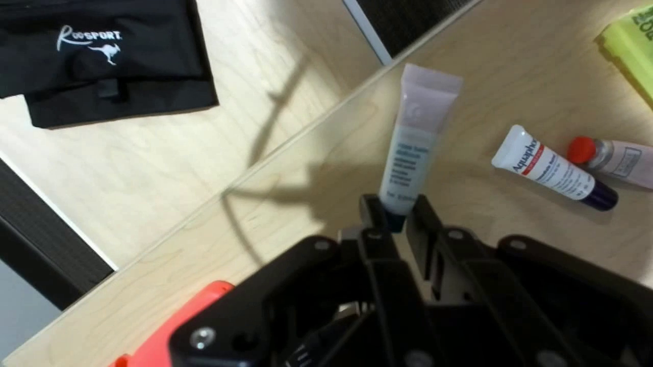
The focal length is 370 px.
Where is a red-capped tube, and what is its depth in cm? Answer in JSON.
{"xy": [627, 163], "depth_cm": 23.5}
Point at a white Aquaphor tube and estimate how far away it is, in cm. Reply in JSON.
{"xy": [554, 171], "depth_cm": 23.4}
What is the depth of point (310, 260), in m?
0.112
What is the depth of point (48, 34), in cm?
28.8
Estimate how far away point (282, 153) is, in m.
0.256
